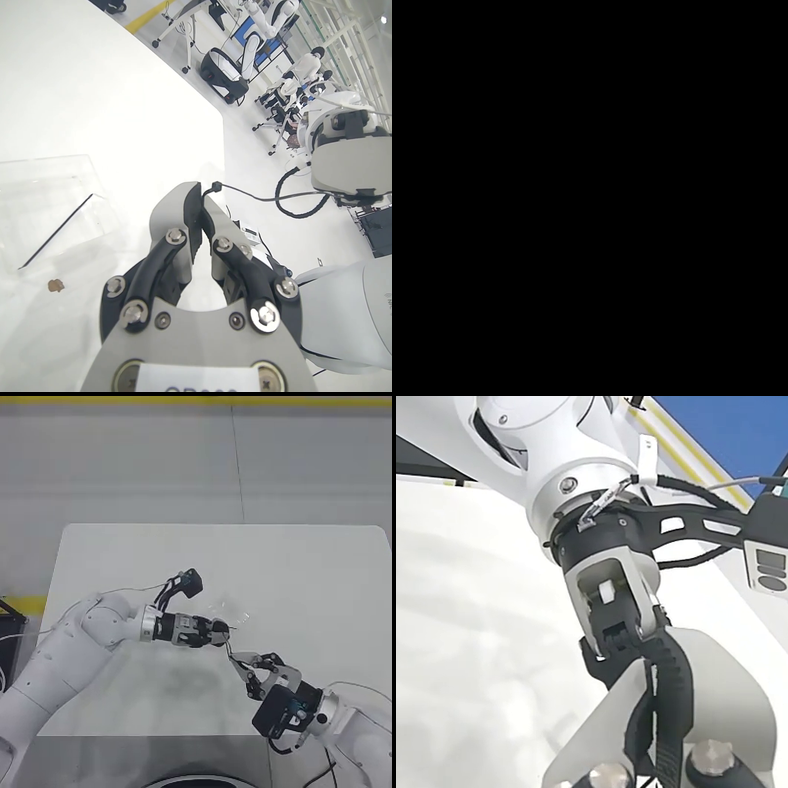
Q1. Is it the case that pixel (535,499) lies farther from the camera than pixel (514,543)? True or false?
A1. false

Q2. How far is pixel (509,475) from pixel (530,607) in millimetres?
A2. 196 millimeters

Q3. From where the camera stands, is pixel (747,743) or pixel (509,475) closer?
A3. pixel (747,743)

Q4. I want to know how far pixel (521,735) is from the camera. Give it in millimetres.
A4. 348 millimeters

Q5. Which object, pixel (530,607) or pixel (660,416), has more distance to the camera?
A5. pixel (660,416)

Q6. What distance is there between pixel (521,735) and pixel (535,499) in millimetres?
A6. 189 millimeters

